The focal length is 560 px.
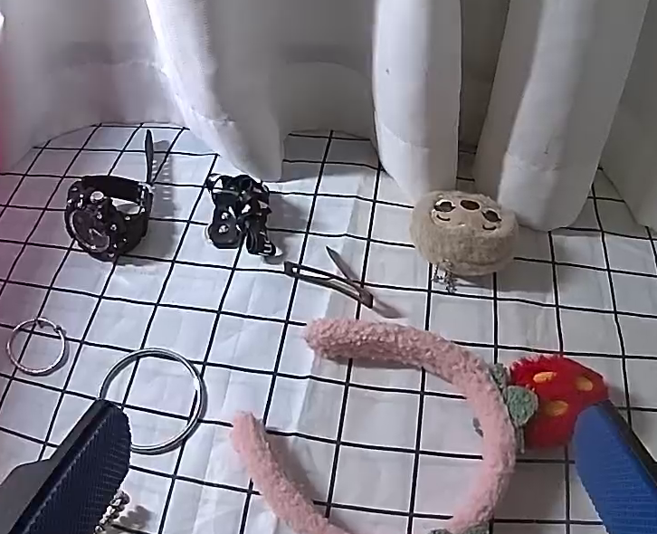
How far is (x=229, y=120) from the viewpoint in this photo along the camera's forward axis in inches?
15.83

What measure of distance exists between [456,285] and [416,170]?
88 mm

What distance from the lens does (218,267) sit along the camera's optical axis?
1.320 feet

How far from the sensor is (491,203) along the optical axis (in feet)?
1.282

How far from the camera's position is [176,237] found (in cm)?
42.0

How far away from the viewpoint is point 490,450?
0.291m

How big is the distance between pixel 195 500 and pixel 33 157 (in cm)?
37.3

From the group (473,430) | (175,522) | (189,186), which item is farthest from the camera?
(189,186)

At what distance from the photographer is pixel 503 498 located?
0.296m

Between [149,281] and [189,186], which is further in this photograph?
[189,186]

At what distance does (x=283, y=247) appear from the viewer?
0.411 meters

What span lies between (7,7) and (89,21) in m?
0.083

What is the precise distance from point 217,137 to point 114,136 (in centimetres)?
14.8

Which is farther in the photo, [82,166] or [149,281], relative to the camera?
[82,166]

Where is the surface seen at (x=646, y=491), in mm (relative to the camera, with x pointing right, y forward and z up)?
(52, 76, -37)

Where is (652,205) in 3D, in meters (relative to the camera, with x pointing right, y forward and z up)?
(0.264, 0.401, 0.050)

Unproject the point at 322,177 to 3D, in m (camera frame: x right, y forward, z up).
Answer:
(-0.005, 0.454, 0.073)

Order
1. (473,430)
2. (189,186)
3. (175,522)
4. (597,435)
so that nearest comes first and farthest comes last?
1. (597,435)
2. (175,522)
3. (473,430)
4. (189,186)

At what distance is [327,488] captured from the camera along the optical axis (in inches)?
11.97

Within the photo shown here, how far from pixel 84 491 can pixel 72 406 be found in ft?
0.921

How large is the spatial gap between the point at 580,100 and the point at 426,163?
4.71 inches

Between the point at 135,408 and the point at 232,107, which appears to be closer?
the point at 135,408

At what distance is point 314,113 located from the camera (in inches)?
19.07
